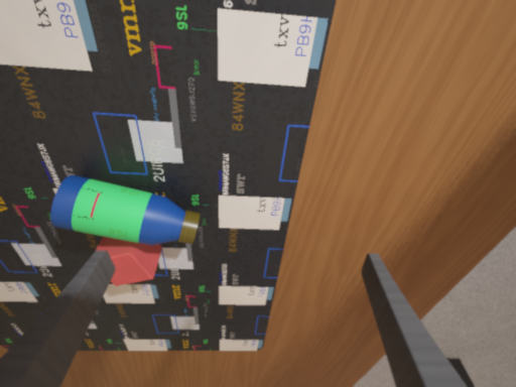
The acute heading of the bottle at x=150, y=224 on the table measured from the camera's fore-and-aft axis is 68 deg.
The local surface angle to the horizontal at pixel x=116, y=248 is 90 deg.
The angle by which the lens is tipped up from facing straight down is 39 deg.
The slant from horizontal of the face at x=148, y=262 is 90 deg.
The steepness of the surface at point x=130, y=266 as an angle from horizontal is 0 deg.
